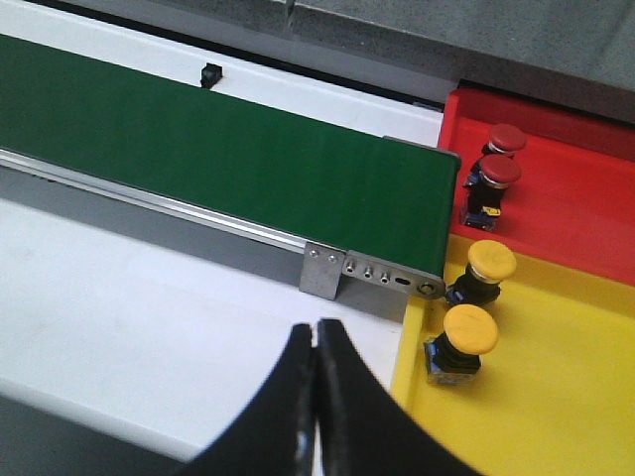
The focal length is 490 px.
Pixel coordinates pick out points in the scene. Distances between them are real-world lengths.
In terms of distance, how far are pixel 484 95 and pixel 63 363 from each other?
533mm

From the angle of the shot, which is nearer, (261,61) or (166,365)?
(166,365)

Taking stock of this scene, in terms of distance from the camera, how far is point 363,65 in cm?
62.9

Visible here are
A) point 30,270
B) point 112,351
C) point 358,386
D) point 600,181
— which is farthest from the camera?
point 600,181

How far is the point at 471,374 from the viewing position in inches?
14.57

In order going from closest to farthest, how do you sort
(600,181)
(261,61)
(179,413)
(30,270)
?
(179,413) < (30,270) < (600,181) < (261,61)

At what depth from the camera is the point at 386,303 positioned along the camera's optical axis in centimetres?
43.9

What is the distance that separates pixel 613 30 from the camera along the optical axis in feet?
2.095

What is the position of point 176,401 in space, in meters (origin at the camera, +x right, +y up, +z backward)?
(-0.102, -0.129, -0.363)

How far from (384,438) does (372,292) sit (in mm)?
381

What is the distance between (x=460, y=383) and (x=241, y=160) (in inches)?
10.32

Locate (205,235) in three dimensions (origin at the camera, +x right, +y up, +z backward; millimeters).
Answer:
(-104, -9, -468)

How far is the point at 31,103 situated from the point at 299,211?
0.274m

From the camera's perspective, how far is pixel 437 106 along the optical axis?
2.106 feet

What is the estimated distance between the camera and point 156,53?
65.8cm

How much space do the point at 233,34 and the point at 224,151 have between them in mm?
282

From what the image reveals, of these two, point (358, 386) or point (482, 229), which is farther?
point (482, 229)

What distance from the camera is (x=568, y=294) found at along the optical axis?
18.11 inches

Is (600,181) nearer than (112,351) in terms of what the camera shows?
No

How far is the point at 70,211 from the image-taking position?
0.469m

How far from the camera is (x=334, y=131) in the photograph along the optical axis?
0.479 metres

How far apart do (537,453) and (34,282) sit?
0.422 metres

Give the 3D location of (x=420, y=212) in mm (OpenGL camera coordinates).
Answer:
(91, 12, -421)
